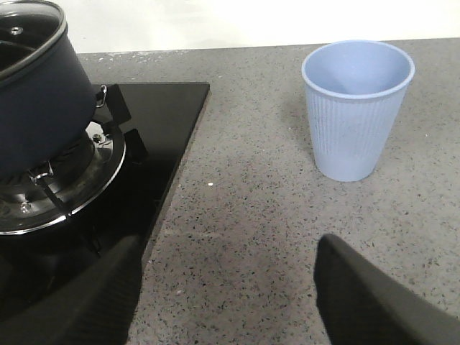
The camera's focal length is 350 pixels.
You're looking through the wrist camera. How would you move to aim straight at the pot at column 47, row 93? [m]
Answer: Shift it 0.146 m left and 0.025 m up.
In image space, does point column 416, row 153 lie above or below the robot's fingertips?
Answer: Point column 416, row 153 appears above the robot's fingertips in the picture.
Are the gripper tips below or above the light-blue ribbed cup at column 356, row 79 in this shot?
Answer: In the shot, the gripper tips are below the light-blue ribbed cup at column 356, row 79.
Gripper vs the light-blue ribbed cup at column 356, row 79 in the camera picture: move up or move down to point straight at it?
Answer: Nudge it up.
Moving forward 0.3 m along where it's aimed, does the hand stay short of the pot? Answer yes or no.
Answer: No.
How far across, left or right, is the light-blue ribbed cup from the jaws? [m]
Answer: Estimate: 0.105 m right.
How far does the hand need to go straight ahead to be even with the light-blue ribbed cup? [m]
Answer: About 0.200 m.
